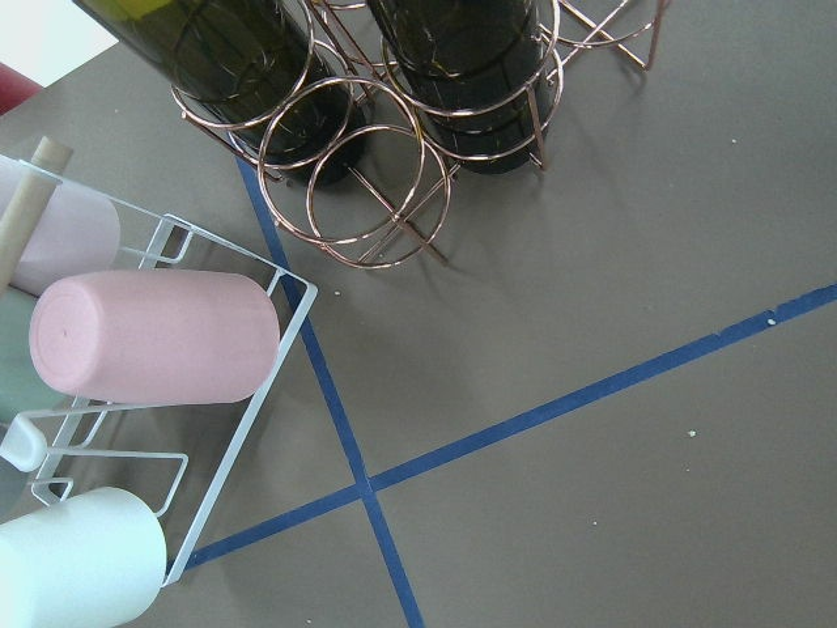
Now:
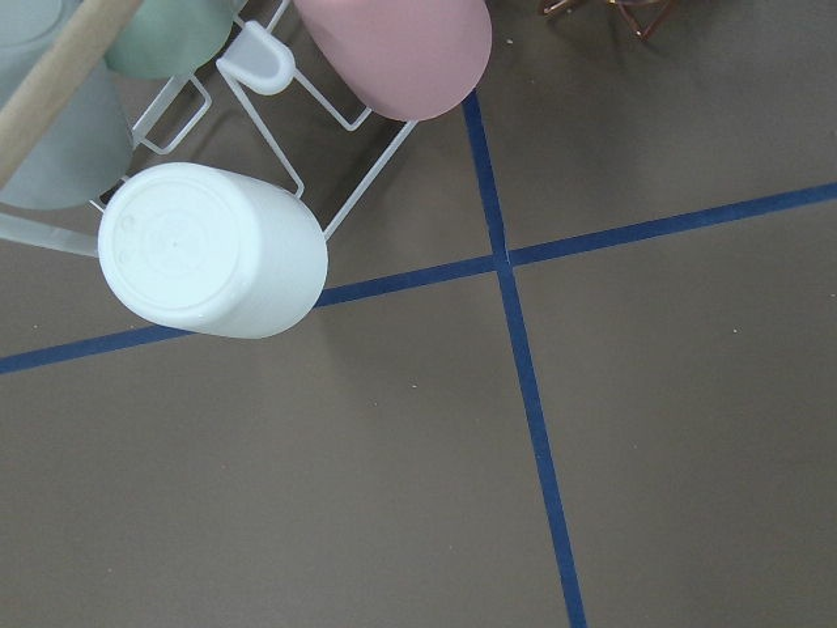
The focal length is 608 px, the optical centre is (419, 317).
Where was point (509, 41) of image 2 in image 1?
[336, 292]
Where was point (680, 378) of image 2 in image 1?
[553, 580]
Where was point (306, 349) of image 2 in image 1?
[214, 598]
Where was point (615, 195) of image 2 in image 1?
[453, 409]
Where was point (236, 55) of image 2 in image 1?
[9, 443]
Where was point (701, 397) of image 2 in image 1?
[578, 597]
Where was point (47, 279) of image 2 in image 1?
hidden
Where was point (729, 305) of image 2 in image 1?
[584, 497]
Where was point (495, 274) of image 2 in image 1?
[360, 501]
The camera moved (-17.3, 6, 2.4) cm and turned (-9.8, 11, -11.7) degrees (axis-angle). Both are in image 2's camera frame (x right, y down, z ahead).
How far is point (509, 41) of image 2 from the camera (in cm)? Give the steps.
Same point in image 1: (336, 292)
Lens distortion: small
Without the rotation = (336, 292) rotated by (9.8, -11, 11.7) degrees = (228, 153)
Parallax in x = 228 - 509 = -281 px
Pixels from centre = 228 - 419 = -191 px
Depth = (focal length * move right - pixels from centre * move ahead) / parallax = (608 * (-17.3) - (-191) * 2.4) / (-281) = (-10518.4 - (-458.4)) / (-281) = -10060 / (-281) = 35.8 cm
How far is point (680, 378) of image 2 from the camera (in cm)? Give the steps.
Same point in image 1: (553, 580)
Lens distortion: small
Without the rotation = (553, 580) rotated by (9.8, -11, 11.7) degrees = (389, 470)
Parallax in x = 389 - 680 = -291 px
Pixels from centre = 389 - 419 = -30 px
Depth = (focal length * move right - pixels from centre * move ahead) / parallax = (608 * (-17.3) - (-30) * 2.4) / (-291) = (-10518.4 - (-72)) / (-291) = -10446.4 / (-291) = 35.9 cm
